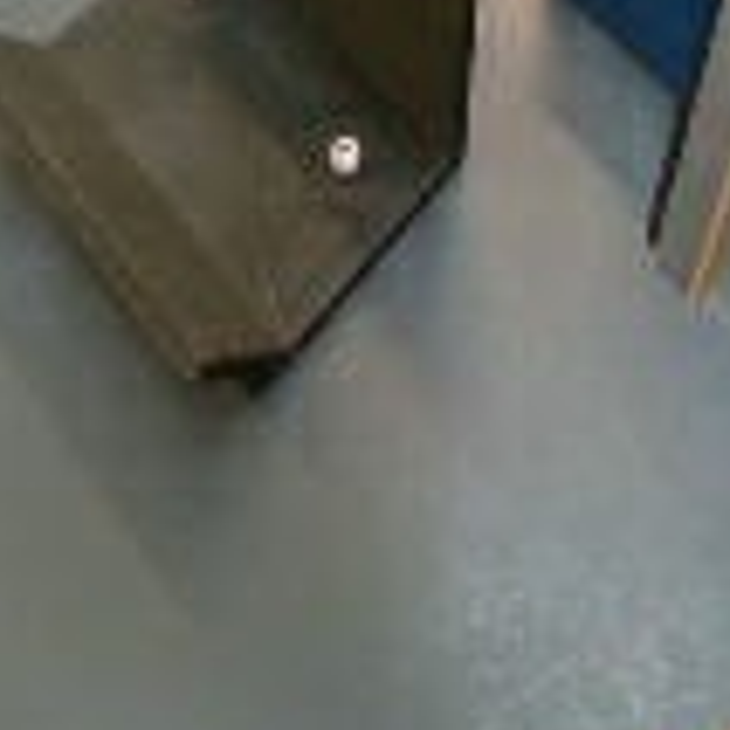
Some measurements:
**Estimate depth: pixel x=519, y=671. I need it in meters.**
0.289 m

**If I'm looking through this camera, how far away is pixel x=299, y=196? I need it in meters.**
0.332 m

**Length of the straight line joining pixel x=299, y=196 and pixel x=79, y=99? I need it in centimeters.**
7.5 cm

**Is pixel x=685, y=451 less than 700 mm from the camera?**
Yes

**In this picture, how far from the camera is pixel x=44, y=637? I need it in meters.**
0.294 m

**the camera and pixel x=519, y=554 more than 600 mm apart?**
No

